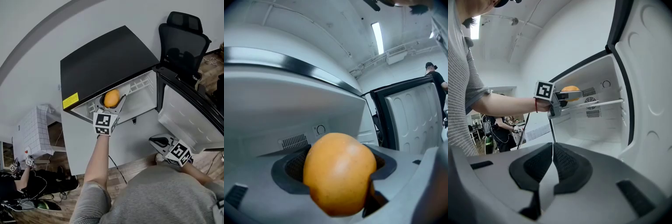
The depth of the round orange @ [570, 88] is 11.1 inches.
The distance between the camera and the spot at pixel [515, 63] comes out to 77.0 inches.
Behind the spot at pixel [569, 124], at a greater camera distance, sits the spot at pixel [567, 52], by 11.4 inches.
The spot at pixel [611, 103] is at a depth of 9.3 inches.
Measured from the camera, the spot at pixel [513, 68] is 75.5 inches away.
